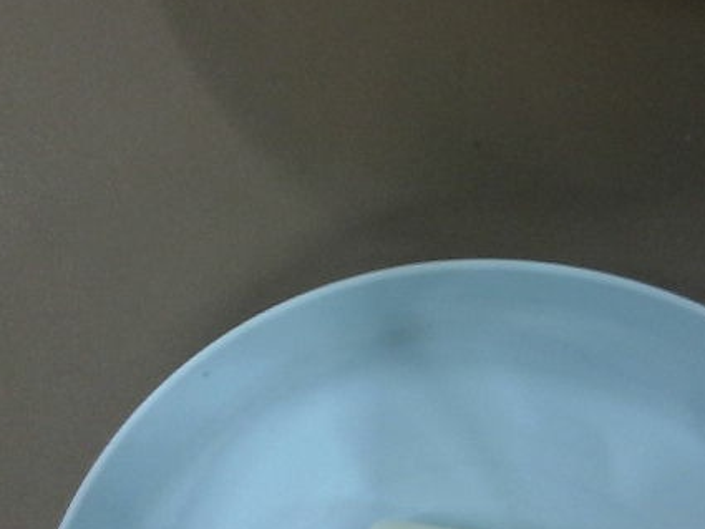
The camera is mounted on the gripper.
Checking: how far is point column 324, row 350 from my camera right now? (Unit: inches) 6.2 inches
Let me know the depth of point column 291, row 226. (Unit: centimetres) 17.1 centimetres
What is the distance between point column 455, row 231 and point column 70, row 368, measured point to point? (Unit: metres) 0.094 metres
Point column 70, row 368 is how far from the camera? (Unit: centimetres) 18.0 centimetres
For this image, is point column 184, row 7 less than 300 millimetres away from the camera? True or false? True
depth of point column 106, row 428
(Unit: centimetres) 17.8 centimetres
